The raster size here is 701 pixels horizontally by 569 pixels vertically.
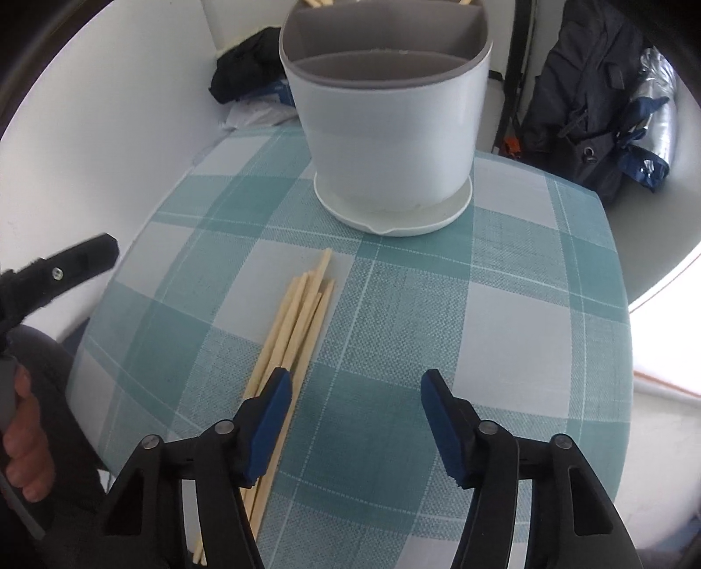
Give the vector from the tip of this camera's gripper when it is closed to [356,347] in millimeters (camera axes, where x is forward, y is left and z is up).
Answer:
(11, 2, 14)

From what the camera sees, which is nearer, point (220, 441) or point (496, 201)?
point (220, 441)

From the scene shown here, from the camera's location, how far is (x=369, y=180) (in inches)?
5.19

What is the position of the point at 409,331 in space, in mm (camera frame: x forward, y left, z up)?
(142, -27, -15)

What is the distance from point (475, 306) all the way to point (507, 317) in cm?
2.1

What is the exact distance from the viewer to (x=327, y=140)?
4.61 inches

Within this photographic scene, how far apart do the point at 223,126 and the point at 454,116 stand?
4.006 feet

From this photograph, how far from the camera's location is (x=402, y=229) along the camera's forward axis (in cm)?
15.4

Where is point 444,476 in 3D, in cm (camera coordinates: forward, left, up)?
(10.6, -4.1, -8.3)

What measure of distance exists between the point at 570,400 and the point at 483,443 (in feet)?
0.305

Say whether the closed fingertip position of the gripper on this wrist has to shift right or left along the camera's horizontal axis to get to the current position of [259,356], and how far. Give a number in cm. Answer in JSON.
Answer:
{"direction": "left", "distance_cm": 5.5}

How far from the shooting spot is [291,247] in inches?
6.89

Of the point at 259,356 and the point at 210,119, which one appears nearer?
the point at 259,356

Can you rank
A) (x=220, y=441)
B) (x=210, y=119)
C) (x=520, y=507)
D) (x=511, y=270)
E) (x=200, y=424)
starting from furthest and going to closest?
(x=210, y=119), (x=511, y=270), (x=200, y=424), (x=520, y=507), (x=220, y=441)

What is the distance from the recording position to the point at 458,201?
158 mm

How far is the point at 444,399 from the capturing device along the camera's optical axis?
3.63 inches

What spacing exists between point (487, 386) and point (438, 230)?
10.4 cm

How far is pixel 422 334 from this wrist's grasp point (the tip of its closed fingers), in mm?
40

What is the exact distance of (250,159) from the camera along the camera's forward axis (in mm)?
233

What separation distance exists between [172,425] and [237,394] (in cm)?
5.3

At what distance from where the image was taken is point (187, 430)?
4.82 inches

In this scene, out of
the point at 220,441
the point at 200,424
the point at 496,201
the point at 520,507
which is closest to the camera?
the point at 220,441

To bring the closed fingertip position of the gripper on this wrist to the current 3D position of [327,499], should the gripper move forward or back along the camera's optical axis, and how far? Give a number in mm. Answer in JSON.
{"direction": "back", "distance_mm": 24}

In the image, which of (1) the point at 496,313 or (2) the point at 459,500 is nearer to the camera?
(2) the point at 459,500

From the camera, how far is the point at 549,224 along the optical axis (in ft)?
0.553

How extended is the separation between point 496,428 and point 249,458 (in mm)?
78

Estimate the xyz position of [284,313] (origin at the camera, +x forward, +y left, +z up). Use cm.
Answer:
(15.0, 4.2, -0.5)
